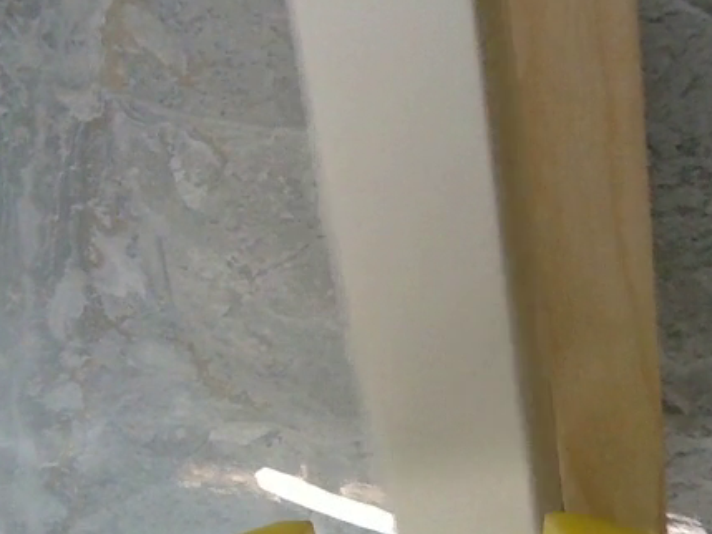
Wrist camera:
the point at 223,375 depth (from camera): 13 cm
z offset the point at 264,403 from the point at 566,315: 3 cm
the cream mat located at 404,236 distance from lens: 9 cm
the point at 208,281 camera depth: 13 cm
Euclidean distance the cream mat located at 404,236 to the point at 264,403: 5 cm
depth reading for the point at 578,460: 10 cm
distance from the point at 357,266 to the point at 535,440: 4 cm
